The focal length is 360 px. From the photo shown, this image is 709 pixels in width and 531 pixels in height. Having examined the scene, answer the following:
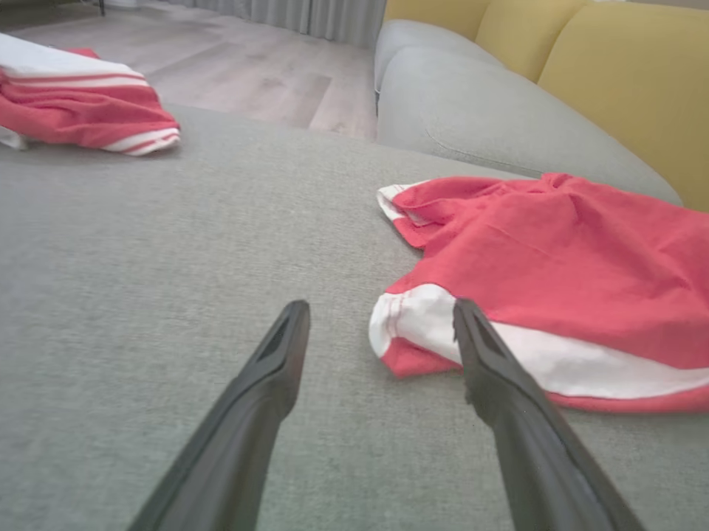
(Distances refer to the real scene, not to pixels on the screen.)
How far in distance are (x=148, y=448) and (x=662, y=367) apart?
0.830 feet

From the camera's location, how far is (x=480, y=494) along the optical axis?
138 mm

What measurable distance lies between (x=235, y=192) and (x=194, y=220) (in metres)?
0.042

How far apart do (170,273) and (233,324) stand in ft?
0.157

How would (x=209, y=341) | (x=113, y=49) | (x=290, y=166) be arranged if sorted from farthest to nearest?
(x=113, y=49), (x=290, y=166), (x=209, y=341)

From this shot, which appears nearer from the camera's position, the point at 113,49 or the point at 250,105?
the point at 250,105

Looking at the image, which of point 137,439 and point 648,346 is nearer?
point 137,439

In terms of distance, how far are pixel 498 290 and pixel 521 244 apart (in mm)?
40

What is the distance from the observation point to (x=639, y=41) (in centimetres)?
91.5

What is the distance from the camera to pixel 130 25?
2.268 meters

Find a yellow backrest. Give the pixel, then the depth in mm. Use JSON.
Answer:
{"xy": [704, 96], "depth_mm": 692}

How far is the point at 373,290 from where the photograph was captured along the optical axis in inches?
8.14

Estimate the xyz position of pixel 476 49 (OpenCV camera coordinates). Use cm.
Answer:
(59.7, -105.8, 174.6)

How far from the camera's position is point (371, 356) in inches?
6.88

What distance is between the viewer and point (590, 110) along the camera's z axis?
105.9 centimetres

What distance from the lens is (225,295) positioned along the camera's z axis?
0.189 m

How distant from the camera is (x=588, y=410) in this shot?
17.0cm

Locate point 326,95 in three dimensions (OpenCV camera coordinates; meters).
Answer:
(-0.140, -0.877, 1.899)
